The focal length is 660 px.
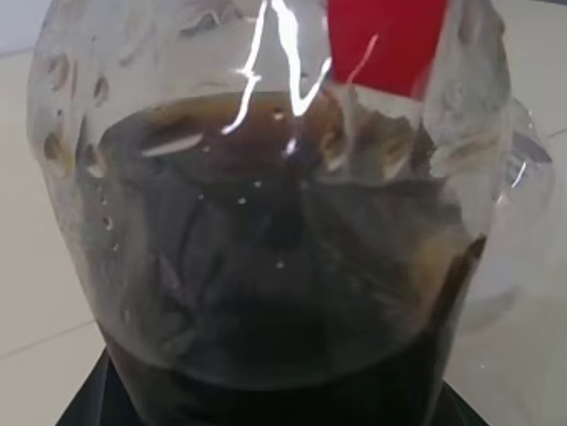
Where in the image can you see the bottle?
(270, 189)

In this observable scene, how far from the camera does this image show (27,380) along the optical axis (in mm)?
207

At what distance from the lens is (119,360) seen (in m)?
0.066

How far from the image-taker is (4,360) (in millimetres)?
215

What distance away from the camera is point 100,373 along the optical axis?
0.231 feet
